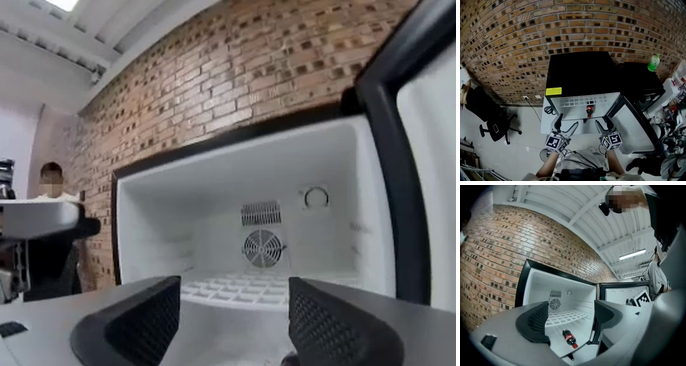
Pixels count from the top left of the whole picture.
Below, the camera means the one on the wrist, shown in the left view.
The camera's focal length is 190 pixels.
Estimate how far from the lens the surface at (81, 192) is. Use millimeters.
1564 millimeters
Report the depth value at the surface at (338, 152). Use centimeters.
21.3 centimeters
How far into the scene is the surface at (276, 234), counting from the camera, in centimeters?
38.5 centimeters
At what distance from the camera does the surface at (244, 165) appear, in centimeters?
26.9 centimeters
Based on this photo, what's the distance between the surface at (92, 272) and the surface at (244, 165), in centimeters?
175.5 centimeters
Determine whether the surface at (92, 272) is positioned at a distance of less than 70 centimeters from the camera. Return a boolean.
false
